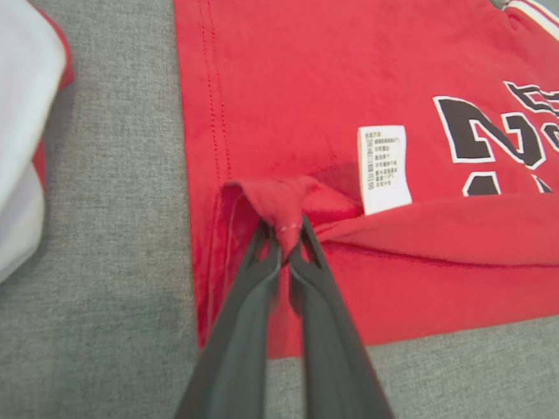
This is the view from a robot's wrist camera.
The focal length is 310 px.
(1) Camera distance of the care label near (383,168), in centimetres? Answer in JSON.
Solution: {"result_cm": 12.0}
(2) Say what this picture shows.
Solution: A gripper is pinching the fabric of a red jersey with black and white lettering, which lies on a grey woven surface.
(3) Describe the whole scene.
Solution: A red garment with black characters outlined in white is spread on a grey textured surface, with a white printed tag showing near its hem. Two dark gripper fingers reach in from the bottom and bunch up some of the fabric. At the left edge there is another piece of fabric, mostly white with some red.
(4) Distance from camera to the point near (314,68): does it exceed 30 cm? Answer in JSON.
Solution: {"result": false}
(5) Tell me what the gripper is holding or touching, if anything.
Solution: It is pinching a fold of red fabric.
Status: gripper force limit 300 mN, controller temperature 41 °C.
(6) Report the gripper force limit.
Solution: The gripper force limit is 300 mN.
